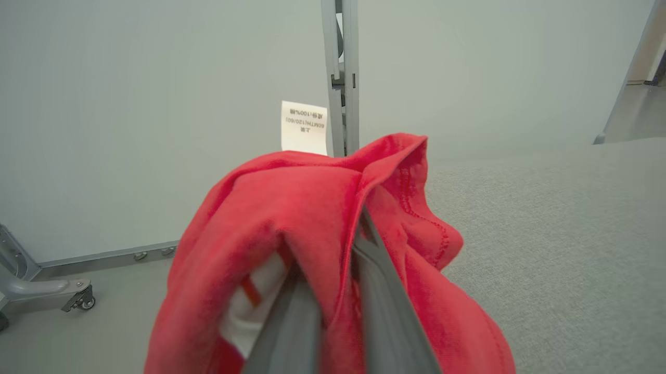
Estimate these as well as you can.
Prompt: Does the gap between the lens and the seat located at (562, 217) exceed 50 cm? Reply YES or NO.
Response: NO.

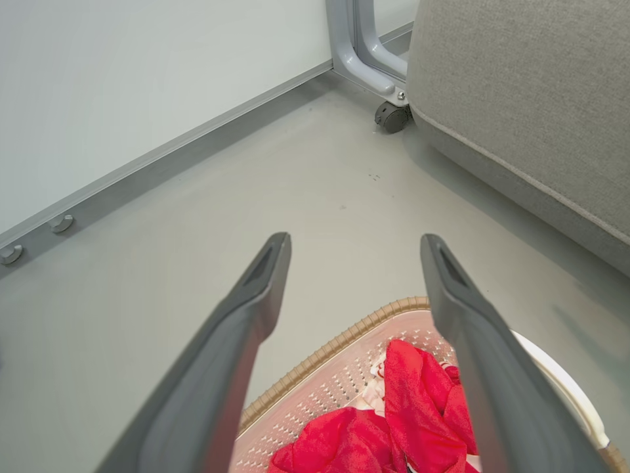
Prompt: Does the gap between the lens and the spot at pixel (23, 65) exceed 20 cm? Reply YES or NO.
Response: YES.

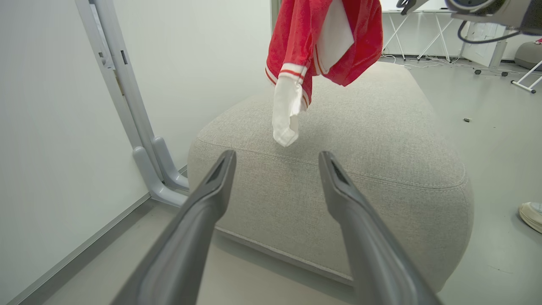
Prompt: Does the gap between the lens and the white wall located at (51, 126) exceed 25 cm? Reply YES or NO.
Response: YES.

